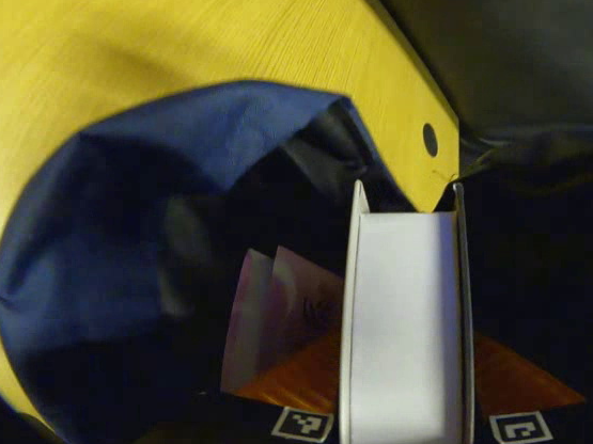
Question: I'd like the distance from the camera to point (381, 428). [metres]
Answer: Approximately 0.084 m.

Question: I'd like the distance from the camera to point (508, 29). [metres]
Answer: Approximately 0.286 m.

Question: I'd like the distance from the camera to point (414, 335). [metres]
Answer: Approximately 0.096 m.

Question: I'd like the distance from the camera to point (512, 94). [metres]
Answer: Approximately 0.402 m.

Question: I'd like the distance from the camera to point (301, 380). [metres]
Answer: Approximately 0.100 m.

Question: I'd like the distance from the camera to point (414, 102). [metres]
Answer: Approximately 0.431 m.

